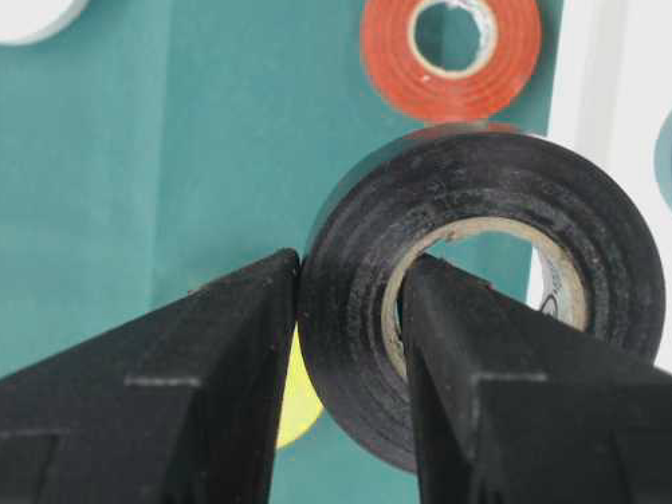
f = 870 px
The range from the camera to the black tape roll at column 480, row 197 is 14.5 cm.
From where the picture was taken, pixel column 209, row 346 is about 10.0 cm away.
Looking at pixel column 527, row 146 and pixel column 172, row 393, the camera sits closer to pixel column 172, row 393.
Checking pixel column 47, row 388 against pixel column 43, row 240, the farther from the camera turns out to be pixel column 43, row 240.
The segment joining the black tape roll at column 480, row 197 and pixel column 617, row 252 has a length of 2.6 cm.
Pixel column 617, row 252 is at a depth of 14.8 cm.
From where the picture was taken, pixel column 118, row 401 is about 8.5 cm away.
